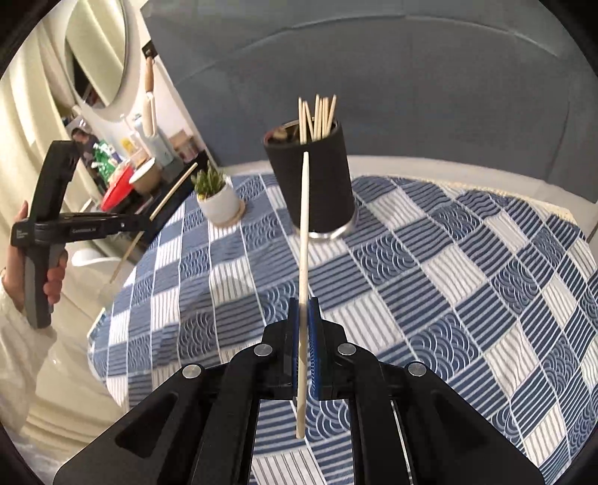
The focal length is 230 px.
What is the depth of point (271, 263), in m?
0.36
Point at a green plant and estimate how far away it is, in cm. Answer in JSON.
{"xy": [208, 182], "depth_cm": 39.8}
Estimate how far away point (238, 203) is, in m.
0.44
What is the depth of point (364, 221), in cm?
36.1
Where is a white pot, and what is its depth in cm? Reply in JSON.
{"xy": [221, 207], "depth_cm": 41.6}
